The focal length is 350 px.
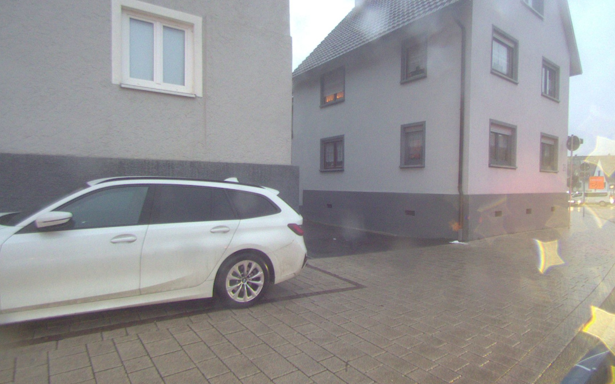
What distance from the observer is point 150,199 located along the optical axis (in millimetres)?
3604

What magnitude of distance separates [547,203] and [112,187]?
14824 mm

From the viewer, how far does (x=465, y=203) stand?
32.7 feet

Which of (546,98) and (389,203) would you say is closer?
(389,203)

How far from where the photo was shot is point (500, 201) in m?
10.9

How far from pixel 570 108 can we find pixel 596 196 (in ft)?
142

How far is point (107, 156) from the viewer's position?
5.19 meters

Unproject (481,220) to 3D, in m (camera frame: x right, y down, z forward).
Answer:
(5.08, 0.82, 10.21)

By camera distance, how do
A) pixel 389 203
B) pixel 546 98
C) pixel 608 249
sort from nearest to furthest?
pixel 608 249
pixel 389 203
pixel 546 98

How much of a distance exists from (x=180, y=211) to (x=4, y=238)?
4.77ft

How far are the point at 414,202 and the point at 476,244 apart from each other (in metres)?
2.63

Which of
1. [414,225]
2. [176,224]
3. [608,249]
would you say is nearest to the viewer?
[176,224]

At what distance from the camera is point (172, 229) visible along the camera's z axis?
3.63 m

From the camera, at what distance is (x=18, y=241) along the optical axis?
2977 millimetres

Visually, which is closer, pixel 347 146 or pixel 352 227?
pixel 352 227

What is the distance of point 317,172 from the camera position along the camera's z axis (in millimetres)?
15882

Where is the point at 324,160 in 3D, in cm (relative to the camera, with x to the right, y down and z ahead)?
(77, -137, 1570)

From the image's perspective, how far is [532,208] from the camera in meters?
12.6

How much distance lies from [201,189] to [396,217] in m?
9.18

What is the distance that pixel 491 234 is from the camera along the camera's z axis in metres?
10.6

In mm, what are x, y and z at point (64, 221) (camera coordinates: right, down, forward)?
(-2160, 255, 3099)

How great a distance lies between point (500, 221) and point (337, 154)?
22.2 ft

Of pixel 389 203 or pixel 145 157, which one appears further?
pixel 389 203
